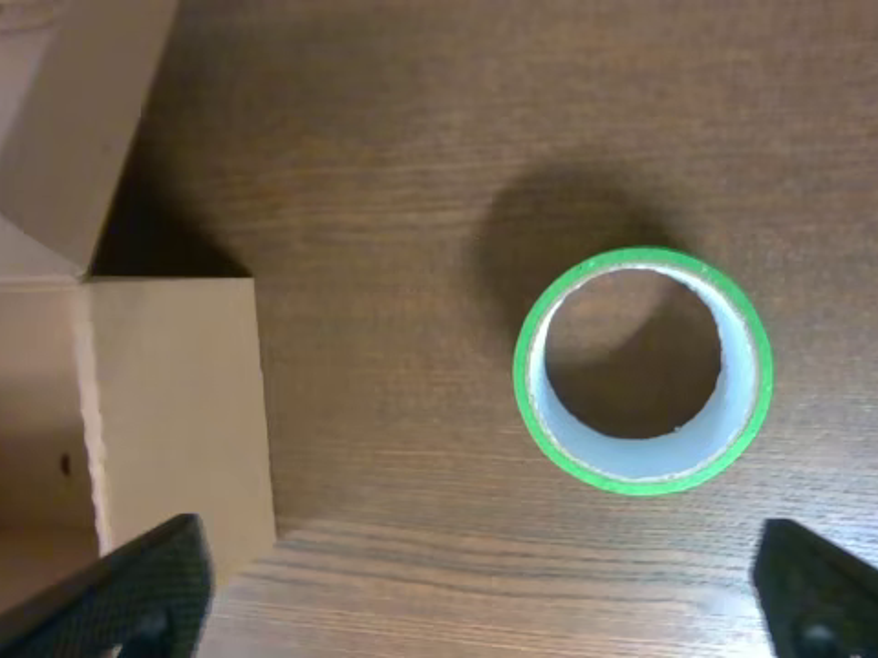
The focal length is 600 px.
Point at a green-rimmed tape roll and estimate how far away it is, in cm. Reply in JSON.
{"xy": [664, 465], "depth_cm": 22.4}
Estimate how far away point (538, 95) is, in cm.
25.8
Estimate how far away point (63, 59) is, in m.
0.19
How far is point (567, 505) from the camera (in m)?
0.27
